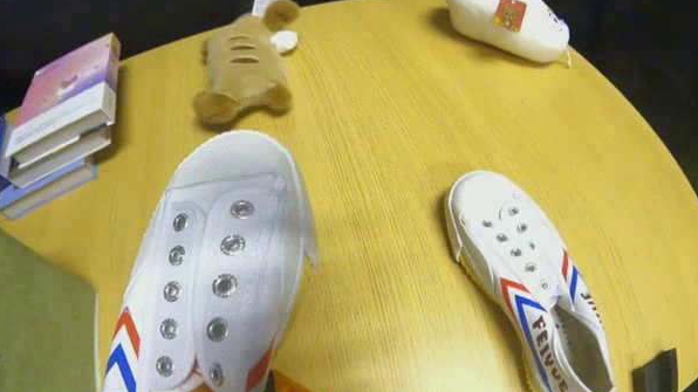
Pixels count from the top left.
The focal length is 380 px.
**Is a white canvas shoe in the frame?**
yes

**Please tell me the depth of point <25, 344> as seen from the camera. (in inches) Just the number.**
7.5

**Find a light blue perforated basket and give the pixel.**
not in the image

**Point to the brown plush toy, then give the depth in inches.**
<246, 75>, 16.6 inches

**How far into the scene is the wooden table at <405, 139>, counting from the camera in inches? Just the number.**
16.5

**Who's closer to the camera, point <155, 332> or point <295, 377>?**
point <155, 332>

